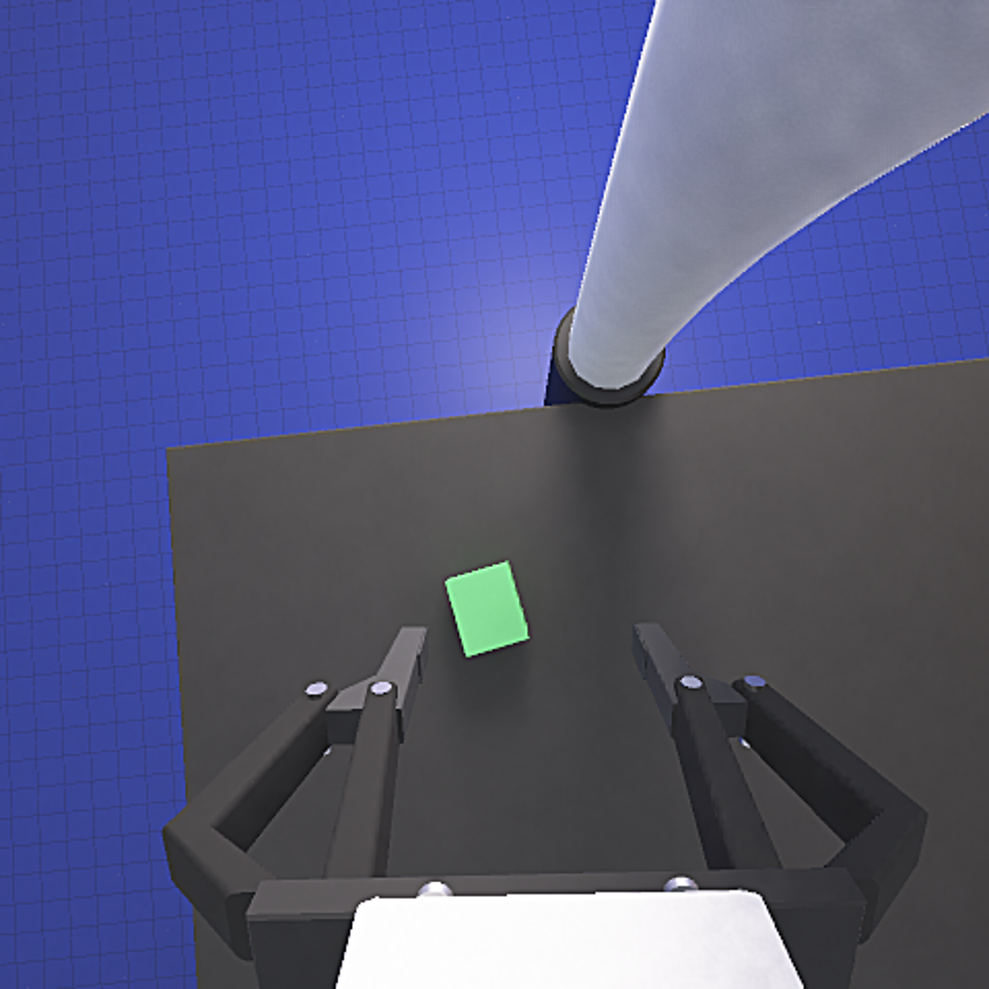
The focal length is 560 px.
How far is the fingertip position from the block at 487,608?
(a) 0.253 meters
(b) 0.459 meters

a

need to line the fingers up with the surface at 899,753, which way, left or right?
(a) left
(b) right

b

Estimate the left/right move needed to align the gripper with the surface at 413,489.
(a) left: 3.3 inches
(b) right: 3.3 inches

a

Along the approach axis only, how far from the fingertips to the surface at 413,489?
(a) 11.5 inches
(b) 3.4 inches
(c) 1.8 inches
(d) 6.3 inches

a

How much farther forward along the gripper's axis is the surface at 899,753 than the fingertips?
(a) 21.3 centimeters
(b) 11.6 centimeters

a

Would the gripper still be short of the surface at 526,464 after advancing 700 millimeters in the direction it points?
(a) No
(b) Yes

a

